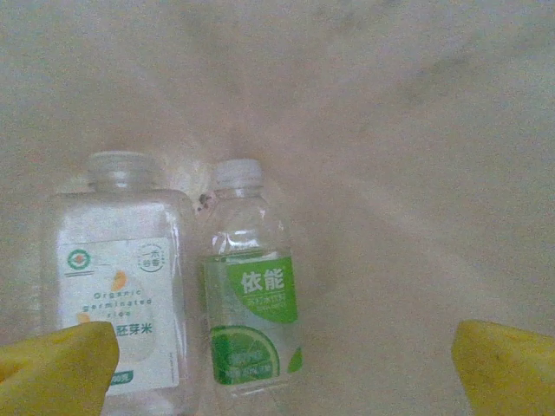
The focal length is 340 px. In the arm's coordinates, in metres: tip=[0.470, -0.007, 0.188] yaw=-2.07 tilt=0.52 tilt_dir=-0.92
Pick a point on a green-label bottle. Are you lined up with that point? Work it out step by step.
Green-label bottle: pixel (251, 303)
Spot straight below the gripper: (240, 270)
Gap right in the picture ≈ 0.007 m
Gap up in the picture ≈ -0.020 m
Picture right, in the arm's axes = (cos(yaw), sin(yaw)) = (cos(-2.07), sin(-2.07)) = (-0.479, -0.878)
Picture up, in the arm's axes = (-sin(yaw), cos(yaw)) = (0.878, -0.479)
Move = gap right × picture right + gap up × picture up = 0.007 × (-0.479, -0.878) + (-0.020) × (0.878, -0.479) = (-0.021, 0.003) m
Target = tip + move = (0.470, -0.007) + (-0.021, 0.003) = (0.449, -0.004) m
Length of the move = √((-0.021)² + 0.003²) = 0.021 m
Lined up (within 0.02 m)? 0.021 ≥ 0.02, so no
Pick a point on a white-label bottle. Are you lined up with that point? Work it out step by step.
White-label bottle: pixel (117, 295)
Spot straight below the gripper: (240, 270)
Gap right in the picture ≈ -0.070 m
Gap up in the picture ≈ -0.011 m
Picture right, in the arm's axes = (cos(yaw), sin(yaw)) = (cos(-2.07), sin(-2.07)) = (-0.479, -0.878)
Picture up, in the arm's axes = (-sin(yaw), cos(yaw)) = (0.878, -0.479)
Move = gap right × picture right + gap up × picture up = -0.070 × (-0.479, -0.878) + (-0.011) × (0.878, -0.479) = (0.024, 0.067) m
Target = tip + move = (0.470, -0.007) + (0.024, 0.067) = (0.494, 0.060) m
Length of the move = √(0.024² + 0.067²) = 0.071 m
Lined up (within 0.02 m)? 0.071 ≥ 0.02, so no
